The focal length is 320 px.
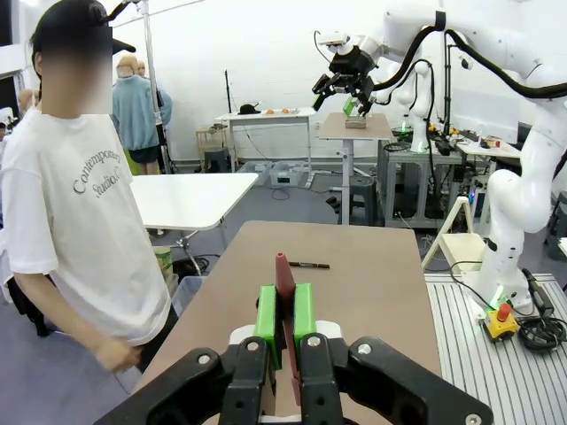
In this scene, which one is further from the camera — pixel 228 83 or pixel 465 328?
pixel 228 83

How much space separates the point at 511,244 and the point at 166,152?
2123 millimetres

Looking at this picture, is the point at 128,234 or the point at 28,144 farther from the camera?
the point at 128,234

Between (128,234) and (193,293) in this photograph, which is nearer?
(128,234)

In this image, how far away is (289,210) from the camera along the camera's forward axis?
10.833ft

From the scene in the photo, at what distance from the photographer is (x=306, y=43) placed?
12.327ft

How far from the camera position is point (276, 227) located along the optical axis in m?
1.118

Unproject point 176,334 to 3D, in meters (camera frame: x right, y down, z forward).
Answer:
(-0.253, 0.266, 0.687)

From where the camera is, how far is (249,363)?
9.9cm

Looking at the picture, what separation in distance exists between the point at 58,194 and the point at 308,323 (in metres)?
0.614

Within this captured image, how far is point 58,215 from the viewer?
0.535 metres

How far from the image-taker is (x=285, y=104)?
13.760 ft

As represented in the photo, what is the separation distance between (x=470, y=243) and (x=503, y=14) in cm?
399.2

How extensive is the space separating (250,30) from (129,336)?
165.13 inches

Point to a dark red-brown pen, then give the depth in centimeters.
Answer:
(283,271), 14.8 centimeters

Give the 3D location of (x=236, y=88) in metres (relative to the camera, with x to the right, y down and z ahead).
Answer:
(-0.679, -1.833, 4.220)

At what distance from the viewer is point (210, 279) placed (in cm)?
87.5

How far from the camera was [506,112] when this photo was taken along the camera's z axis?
1.915 meters
